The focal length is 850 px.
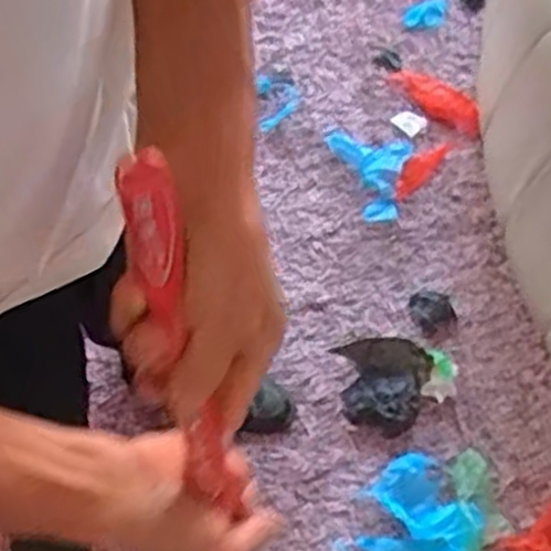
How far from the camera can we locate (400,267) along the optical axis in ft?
4.566

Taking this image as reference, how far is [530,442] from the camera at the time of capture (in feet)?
4.167

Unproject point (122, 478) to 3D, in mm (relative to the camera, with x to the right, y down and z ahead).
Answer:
(-81, 108, 453)

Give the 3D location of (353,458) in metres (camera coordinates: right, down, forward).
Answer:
(0.113, 0.264, 1.234)

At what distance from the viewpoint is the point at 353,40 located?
1614 mm

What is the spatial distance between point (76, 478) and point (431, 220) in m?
1.082

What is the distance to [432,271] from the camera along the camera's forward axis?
1.399 m

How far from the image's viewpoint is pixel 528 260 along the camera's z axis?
1.329m

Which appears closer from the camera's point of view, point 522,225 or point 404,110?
point 522,225

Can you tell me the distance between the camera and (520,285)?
1.349m

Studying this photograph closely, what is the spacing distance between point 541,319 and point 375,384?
0.278 metres

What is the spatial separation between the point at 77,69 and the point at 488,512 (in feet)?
3.377

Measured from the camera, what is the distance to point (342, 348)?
4.271ft

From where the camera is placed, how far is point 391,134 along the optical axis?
1504 millimetres

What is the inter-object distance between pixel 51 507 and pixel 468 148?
1215 millimetres

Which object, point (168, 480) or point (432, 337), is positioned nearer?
point (168, 480)

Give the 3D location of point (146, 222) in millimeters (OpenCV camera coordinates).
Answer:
(-52, -21, 339)

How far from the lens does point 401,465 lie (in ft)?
4.032

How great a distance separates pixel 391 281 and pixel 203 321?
3.372 feet

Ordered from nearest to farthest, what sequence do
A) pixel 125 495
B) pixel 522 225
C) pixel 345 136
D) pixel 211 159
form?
pixel 211 159, pixel 125 495, pixel 522 225, pixel 345 136

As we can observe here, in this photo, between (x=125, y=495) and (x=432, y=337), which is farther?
(x=432, y=337)

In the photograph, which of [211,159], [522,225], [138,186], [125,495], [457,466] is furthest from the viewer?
[522,225]

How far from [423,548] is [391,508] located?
6.8cm
